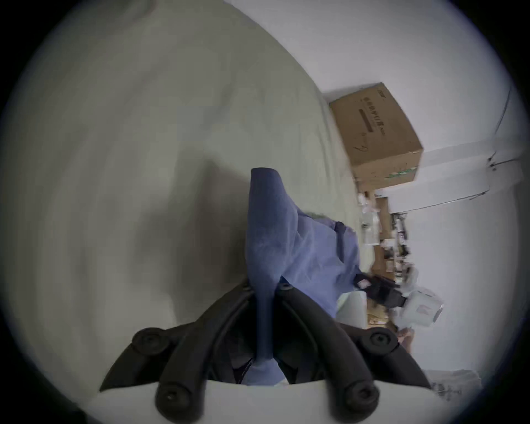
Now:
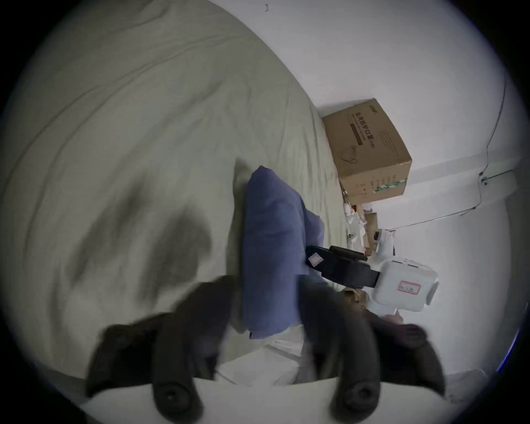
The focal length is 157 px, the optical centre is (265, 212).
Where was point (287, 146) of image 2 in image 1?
[305, 150]
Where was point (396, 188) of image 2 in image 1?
[407, 174]
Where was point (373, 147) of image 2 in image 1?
[384, 134]
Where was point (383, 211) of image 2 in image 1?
[394, 196]
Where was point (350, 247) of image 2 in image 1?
[365, 237]
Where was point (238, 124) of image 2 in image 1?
[257, 139]
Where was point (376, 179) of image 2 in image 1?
[387, 166]
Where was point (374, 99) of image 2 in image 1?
[382, 83]
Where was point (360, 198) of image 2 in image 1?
[371, 185]
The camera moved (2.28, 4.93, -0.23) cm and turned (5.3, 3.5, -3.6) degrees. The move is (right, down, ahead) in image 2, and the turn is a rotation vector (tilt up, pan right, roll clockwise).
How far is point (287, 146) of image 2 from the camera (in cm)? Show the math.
Match in image 1: (305, 150)
Lens distortion: small
Corrected for the turn = (305, 150) rotated by (-5.3, -3.5, 3.6) degrees = (297, 169)
Disparity in y = 169 - 146 = 23 px
Pixels from centre = 169 - 212 = -43 px
Depth = (focal length × move down - pixels from centre × move ahead) / disparity = (157 × 4.93 - (-43) × (-0.23)) / 23 = (774.01 - 9.89) / 23 = 764.12 / 23 = 33.2 cm
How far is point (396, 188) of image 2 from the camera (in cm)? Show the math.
Match in image 1: (407, 174)
Lens distortion: too large to triangulate
Depth by eye ≈ 88.5 cm
